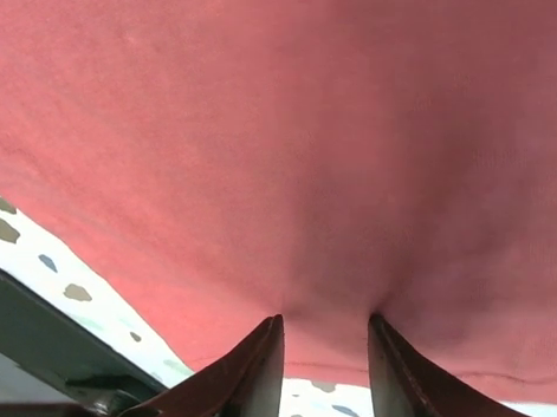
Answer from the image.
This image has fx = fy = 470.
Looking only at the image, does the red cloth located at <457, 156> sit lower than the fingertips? No.
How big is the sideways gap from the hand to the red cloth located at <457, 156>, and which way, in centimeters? Right: 2.7 centimeters.
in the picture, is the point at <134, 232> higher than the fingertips Yes.
